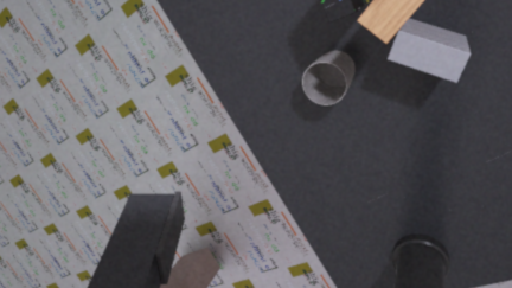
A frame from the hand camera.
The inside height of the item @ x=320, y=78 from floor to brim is 74 mm.
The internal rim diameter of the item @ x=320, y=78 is 60 mm.
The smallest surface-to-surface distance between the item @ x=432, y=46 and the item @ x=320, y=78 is 64 mm.
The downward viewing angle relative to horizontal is 56°.
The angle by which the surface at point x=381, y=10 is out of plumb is 90°.
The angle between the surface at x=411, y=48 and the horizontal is 0°.
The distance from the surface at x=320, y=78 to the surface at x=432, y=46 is 200 mm.
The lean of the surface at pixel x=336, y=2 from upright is 90°.
